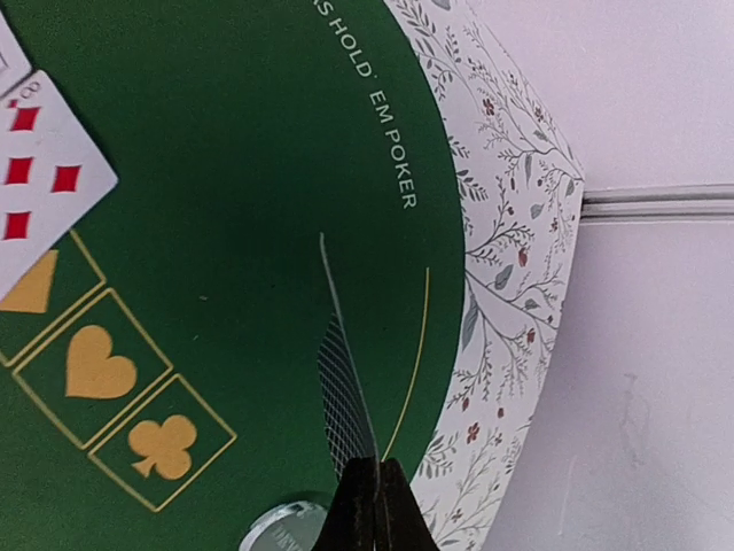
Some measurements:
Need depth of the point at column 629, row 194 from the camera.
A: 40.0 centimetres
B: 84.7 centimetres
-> A: 40.0 centimetres
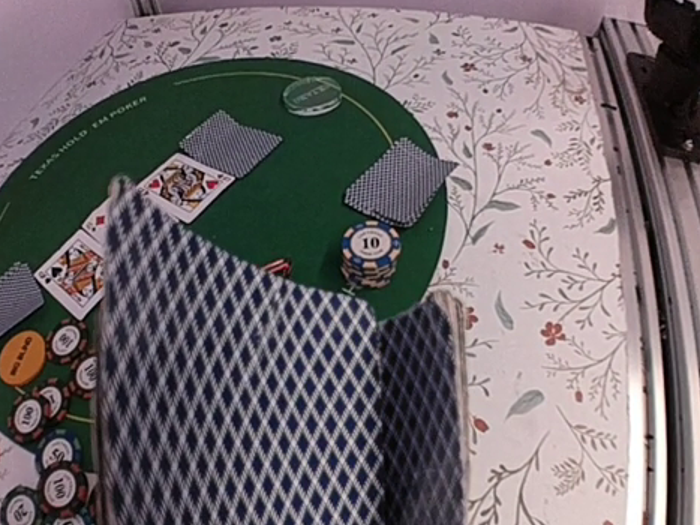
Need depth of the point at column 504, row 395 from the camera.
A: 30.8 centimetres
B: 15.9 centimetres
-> A: 30.8 centimetres
